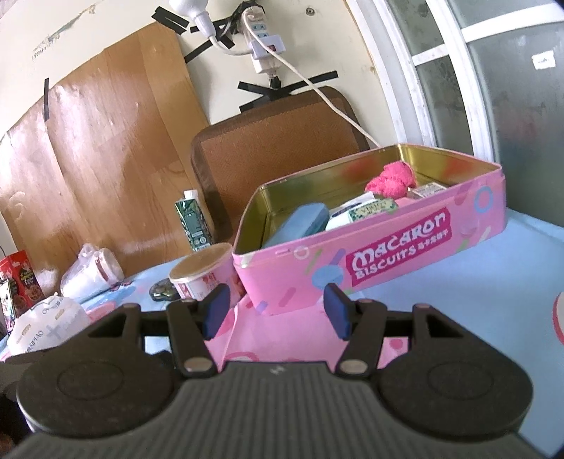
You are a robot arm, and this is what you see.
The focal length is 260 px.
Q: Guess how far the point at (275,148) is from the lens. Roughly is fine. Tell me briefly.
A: 52 cm or so.
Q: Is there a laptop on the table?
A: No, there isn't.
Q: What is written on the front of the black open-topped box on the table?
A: The box is pink, with pale writing on a darker pink label.
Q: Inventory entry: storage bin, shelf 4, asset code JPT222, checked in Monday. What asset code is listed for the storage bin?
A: JPT222
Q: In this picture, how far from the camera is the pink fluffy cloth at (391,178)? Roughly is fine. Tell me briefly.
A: About 36 cm.
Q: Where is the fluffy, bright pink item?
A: Inside the open-topped box.
